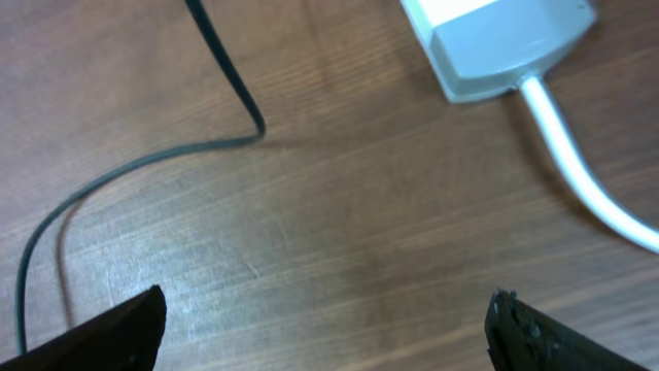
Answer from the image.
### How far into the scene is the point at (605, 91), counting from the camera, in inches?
6.2 in

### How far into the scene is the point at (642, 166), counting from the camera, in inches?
5.8 in

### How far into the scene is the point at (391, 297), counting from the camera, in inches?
6.2 in

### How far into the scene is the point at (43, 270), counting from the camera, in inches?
7.7 in

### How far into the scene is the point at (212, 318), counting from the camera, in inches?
6.7 in

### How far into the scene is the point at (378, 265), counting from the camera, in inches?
6.3 in

